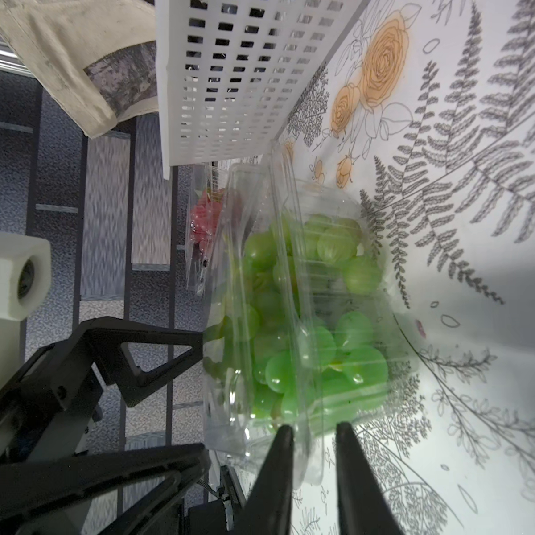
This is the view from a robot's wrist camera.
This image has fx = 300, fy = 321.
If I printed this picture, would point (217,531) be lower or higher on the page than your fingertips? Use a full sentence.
Point (217,531) is lower in the picture.
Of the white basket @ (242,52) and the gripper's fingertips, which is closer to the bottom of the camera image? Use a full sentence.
The gripper's fingertips are closer to the bottom edge than the white basket @ (242,52).
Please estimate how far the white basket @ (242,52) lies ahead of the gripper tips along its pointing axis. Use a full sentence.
The approach-axis offset between the TCP and the white basket @ (242,52) is 6.0 inches.
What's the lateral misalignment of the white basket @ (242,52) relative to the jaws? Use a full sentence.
The horizontal offset in the image from the tool tip to the white basket @ (242,52) is 1.7 inches to the left.
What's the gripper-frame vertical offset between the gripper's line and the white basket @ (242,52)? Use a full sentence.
To line the gripper up with the white basket @ (242,52) in its own frame, it must move 4.6 inches up.
